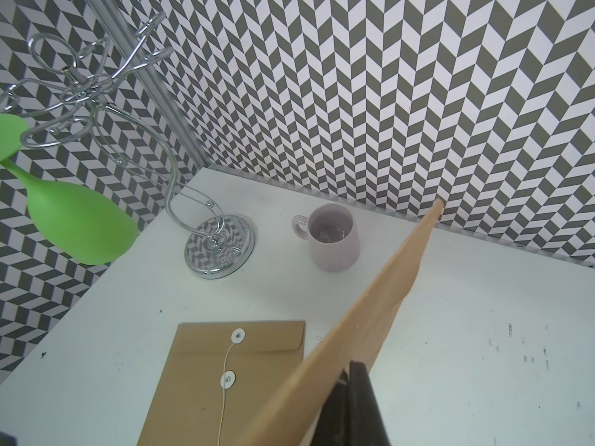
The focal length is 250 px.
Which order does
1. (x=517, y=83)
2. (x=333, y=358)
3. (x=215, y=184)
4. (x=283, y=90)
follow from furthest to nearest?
(x=215, y=184) → (x=283, y=90) → (x=517, y=83) → (x=333, y=358)

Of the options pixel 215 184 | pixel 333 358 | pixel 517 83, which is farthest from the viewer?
pixel 215 184

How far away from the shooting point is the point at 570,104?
272mm

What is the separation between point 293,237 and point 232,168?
0.317 metres

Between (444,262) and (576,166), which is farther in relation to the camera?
(444,262)

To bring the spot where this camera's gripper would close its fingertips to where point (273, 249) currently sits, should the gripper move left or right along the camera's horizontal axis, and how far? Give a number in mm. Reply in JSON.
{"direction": "left", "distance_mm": 65}

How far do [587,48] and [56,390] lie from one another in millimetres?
885

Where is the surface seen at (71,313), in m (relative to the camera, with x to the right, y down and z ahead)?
(-0.457, 0.174, 0.570)

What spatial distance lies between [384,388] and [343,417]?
374 mm

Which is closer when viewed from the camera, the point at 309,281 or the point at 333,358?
the point at 333,358

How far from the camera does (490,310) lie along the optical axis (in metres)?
0.390

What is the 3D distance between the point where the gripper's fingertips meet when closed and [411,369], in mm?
363

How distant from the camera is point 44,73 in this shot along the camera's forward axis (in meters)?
0.502

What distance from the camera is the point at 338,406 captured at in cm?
6.9

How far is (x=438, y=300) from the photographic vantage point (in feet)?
1.385

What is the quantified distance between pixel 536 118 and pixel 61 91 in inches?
30.00

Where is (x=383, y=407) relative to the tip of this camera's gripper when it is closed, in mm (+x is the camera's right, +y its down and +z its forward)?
(112, 204, 259)

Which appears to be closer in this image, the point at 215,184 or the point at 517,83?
the point at 517,83

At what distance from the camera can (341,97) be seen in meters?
0.435

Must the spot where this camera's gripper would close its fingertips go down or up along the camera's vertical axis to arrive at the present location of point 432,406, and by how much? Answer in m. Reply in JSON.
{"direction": "down", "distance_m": 0.198}

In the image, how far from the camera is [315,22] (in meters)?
0.375

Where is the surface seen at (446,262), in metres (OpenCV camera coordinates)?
(0.297, 0.074, 0.459)

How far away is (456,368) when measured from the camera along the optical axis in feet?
1.169

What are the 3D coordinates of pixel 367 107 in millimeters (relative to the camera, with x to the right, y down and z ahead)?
(124, -184, 421)

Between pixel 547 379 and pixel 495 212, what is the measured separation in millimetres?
263

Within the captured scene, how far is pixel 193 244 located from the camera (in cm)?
58.8

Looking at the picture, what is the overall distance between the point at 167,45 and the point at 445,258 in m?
0.694
